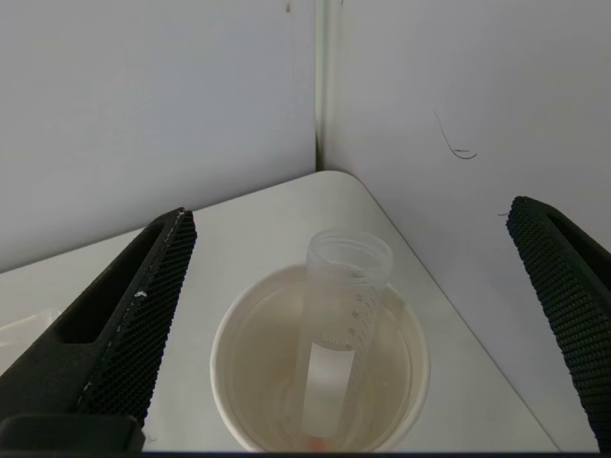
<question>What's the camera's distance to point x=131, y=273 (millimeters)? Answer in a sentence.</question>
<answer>From the viewpoint of this photo, point x=131, y=273 is 99 millimetres away.</answer>
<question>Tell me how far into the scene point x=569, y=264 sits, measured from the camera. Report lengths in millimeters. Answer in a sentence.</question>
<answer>The distance from the camera to point x=569, y=264 is 92 millimetres.</answer>
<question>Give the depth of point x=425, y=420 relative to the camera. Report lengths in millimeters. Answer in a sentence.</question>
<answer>Point x=425, y=420 lies at roughly 218 millimetres from the camera.</answer>
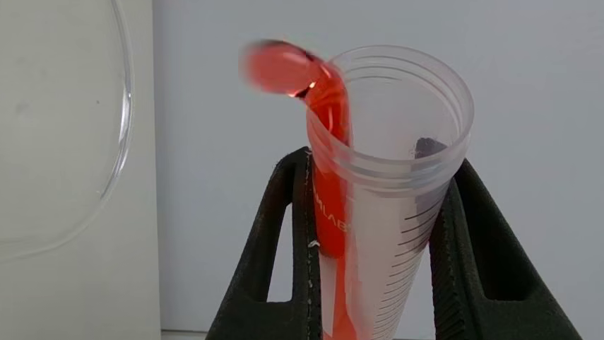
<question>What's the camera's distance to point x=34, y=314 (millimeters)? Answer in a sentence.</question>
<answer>From the viewpoint of this photo, point x=34, y=314 is 243 millimetres away.</answer>
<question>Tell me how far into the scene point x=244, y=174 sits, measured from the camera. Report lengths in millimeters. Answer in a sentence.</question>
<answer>The distance from the camera to point x=244, y=174 is 382 millimetres.</answer>
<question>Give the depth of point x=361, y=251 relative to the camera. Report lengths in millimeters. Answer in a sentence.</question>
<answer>Point x=361, y=251 lies at roughly 87 millimetres from the camera.</answer>
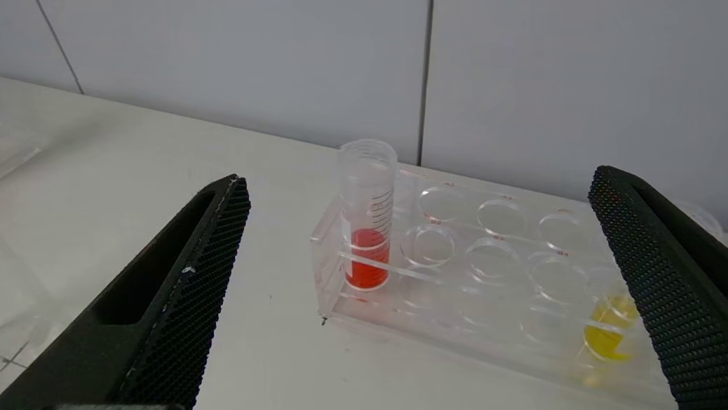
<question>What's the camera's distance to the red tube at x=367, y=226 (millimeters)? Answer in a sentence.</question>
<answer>From the viewpoint of this photo, the red tube at x=367, y=226 is 247 millimetres away.</answer>
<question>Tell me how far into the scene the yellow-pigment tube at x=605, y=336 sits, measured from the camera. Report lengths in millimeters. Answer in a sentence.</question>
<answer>The distance from the camera to the yellow-pigment tube at x=605, y=336 is 240 millimetres.</answer>
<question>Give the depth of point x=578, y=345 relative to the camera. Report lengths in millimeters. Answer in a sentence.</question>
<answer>Point x=578, y=345 lies at roughly 264 millimetres from the camera.</answer>
